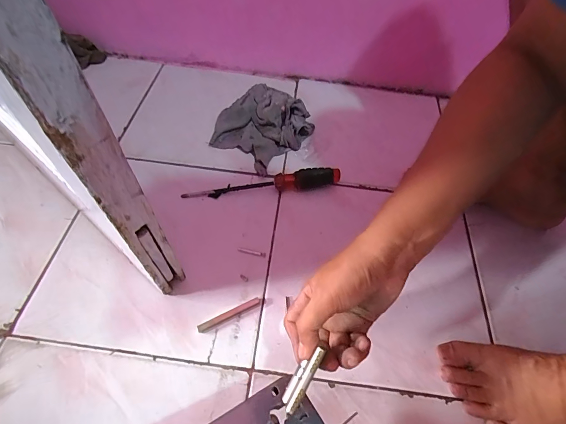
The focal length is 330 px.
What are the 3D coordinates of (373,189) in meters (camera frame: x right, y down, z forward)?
(0.152, -0.037, 0.552)

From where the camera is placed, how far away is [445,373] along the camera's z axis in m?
0.395

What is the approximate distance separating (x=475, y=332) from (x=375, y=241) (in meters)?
0.249

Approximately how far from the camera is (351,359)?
0.288m

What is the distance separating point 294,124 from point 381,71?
25.6 cm

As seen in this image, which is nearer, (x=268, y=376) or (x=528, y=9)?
(x=528, y=9)

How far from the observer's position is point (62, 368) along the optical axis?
1.280 feet

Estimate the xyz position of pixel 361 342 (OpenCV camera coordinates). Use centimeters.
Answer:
(7.2, 12.0, 30.2)

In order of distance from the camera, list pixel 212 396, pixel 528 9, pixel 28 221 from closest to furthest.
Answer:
pixel 528 9 < pixel 212 396 < pixel 28 221

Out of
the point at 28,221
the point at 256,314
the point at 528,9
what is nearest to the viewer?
the point at 528,9

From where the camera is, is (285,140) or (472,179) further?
(285,140)

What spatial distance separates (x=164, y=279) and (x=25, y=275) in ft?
0.697

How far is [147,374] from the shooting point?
38.9cm

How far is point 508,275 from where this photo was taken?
0.478m

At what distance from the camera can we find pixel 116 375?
38.7 cm

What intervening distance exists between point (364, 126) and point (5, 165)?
652 mm

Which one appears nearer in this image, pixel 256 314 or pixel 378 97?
pixel 256 314

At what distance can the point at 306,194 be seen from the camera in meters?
0.536

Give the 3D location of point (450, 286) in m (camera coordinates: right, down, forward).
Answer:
(0.233, 0.104, 0.458)

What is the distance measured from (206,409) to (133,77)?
2.304 feet

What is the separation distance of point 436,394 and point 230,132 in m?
0.503

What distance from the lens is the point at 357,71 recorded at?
2.303 ft

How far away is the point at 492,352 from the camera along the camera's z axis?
1.272 feet
